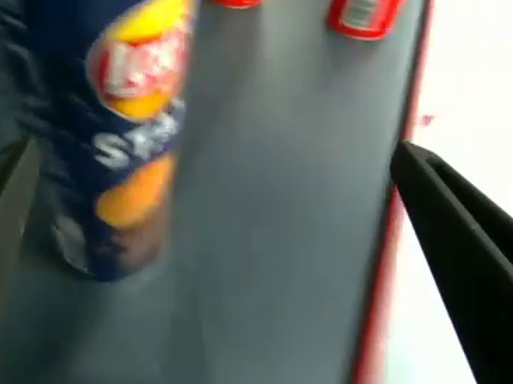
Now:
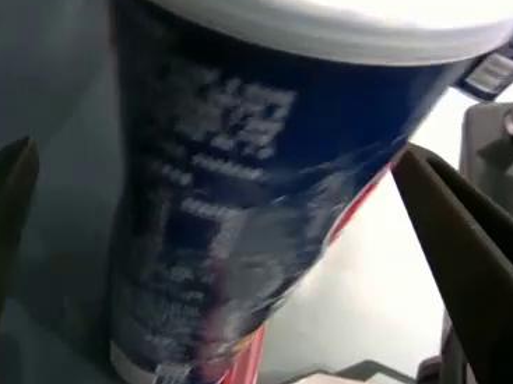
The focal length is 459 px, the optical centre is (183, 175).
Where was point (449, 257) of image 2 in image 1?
on the gripper
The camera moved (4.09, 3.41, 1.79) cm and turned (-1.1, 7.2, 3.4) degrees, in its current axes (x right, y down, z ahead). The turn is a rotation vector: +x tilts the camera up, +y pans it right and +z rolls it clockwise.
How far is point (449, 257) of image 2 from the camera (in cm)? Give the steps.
Match in image 1: it moves with the camera, so can't triangulate
Depth by eye: about 9.9 cm
